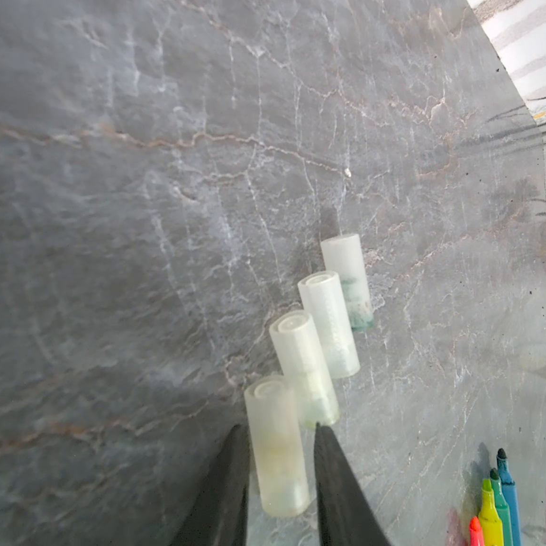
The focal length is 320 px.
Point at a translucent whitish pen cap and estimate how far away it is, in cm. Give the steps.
Location: (319, 288)
Edges: (316, 273), (344, 377)
Size in the image = sqrt((344 - 316)^2 + (377 - 273)^2) = 108 px
Physical size ≈ 3.7 cm
Distance = focal length * physical size / size in the image = 320 * 3.7 / 108 = 11.0 cm
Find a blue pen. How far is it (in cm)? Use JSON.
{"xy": [509, 489], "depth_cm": 26.0}
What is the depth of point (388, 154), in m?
0.175
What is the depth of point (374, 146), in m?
0.164
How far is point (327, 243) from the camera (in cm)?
12.5
